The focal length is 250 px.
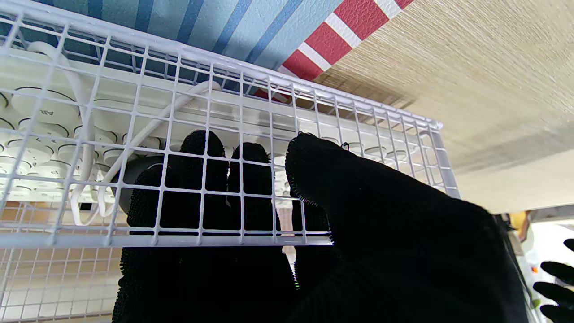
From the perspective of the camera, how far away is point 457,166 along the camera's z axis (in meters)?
0.33

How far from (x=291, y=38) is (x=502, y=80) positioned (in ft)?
0.49

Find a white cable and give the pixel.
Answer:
(152,125)

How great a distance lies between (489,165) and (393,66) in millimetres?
301

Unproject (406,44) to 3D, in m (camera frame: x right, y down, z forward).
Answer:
(0.068, -0.063, 0.131)

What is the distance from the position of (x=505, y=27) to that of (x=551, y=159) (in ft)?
1.06

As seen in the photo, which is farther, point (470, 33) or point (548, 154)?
point (548, 154)

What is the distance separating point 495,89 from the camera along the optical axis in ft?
0.56

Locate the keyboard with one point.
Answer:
(41,116)

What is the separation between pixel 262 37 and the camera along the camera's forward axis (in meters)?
0.12

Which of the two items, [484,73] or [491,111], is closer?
[484,73]

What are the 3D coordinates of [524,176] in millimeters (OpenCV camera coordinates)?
(397, 23, 392)

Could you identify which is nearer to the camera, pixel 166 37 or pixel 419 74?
pixel 166 37

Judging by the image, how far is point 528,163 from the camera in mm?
329

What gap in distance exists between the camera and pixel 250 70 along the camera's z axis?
4.85 inches

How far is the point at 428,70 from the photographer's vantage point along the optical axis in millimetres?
150

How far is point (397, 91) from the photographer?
16.8 cm

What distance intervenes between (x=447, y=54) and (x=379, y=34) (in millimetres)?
46

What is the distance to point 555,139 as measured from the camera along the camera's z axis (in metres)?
0.26
